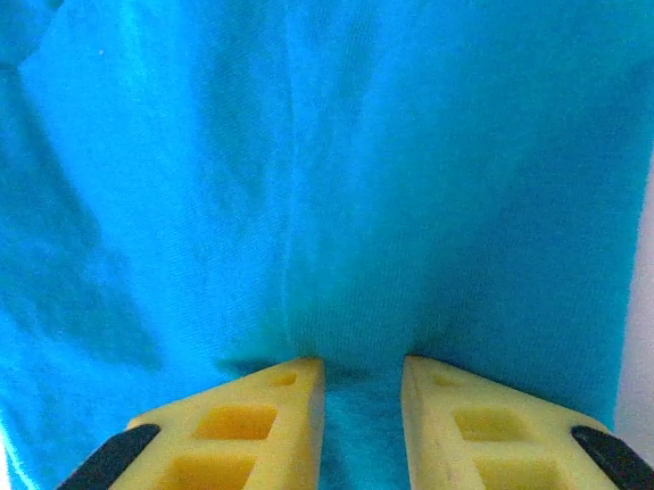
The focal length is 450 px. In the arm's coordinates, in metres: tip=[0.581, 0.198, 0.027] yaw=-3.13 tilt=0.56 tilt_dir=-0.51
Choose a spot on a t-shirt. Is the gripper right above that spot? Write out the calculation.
T-shirt: at (341, 149)
Where the gripper would land: (367, 376)
Offset right in the picture ≈ -0.004 m
Offset up in the picture ≈ 0.047 m
Picture right, in the arm's axes = (cos(yaw), sin(yaw)) = (cos(-3.13), sin(-3.13)) = (-1.000, -0.012)
Picture up, in the arm's axes = (-sin(yaw), cos(yaw)) = (0.012, -1.000)
Move = offset right × picture right + offset up × picture up = -0.004 × (-1.000, -0.012) + 0.047 × (0.012, -1.000) = (0.005, -0.047) m
Goal = tip + move = (0.581, 0.198) + (0.005, -0.047) = (0.586, 0.151) m
Distance to move = √(0.005² + (-0.047)²) = 0.047 m
Lined up (within 0.02 m)? 0.047 ≥ 0.02, so no
